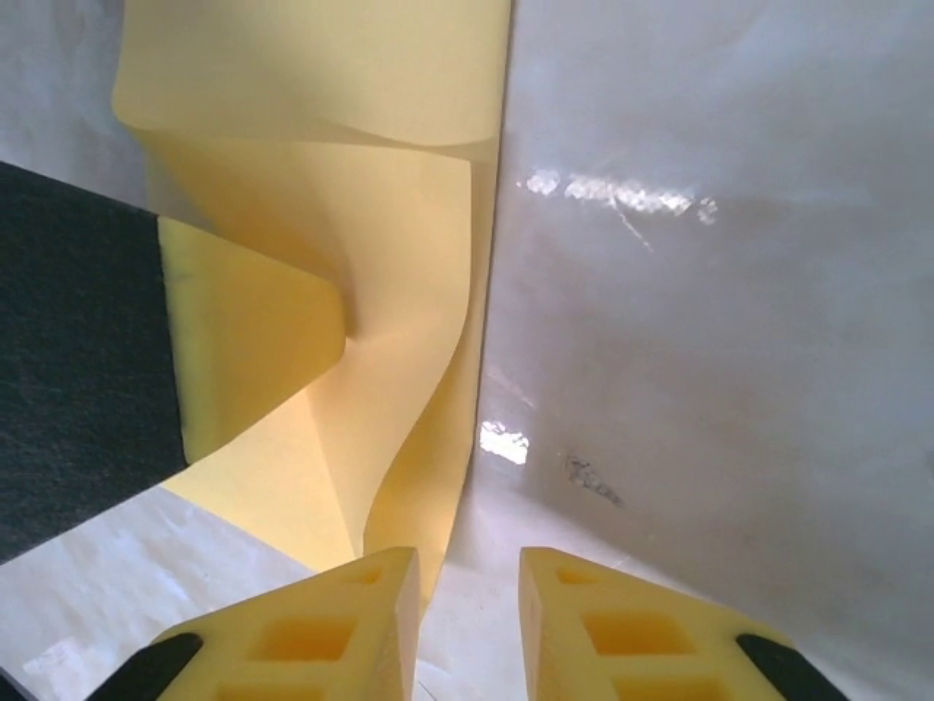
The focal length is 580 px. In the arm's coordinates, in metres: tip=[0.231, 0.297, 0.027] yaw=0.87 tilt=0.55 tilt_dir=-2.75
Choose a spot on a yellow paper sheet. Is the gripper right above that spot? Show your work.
Yellow paper sheet: pixel (326, 130)
Spot straight below the gripper: (516, 525)
Error right in the picture ≈ -0.040 m
Error up in the picture ≈ 0.074 m
Picture right, in the arm's axes = (cos(yaw), sin(yaw)) = (cos(0.87), sin(0.87)) = (0.645, 0.764)
Picture up, in the arm's axes = (-sin(yaw), cos(yaw)) = (-0.764, 0.645)
Move = error right * picture right + error up * picture up = -0.040 * (0.645, 0.764) + 0.074 * (-0.764, 0.645) = (-0.082, 0.017) m
Target = tip + move = (0.231, 0.297) + (-0.082, 0.017) = (0.149, 0.314) m
Distance to move = sqrt((-0.082)^2 + 0.017^2) = 0.084 m
Lined up (within 0.02 m)? 0.084 >= 0.02, so no
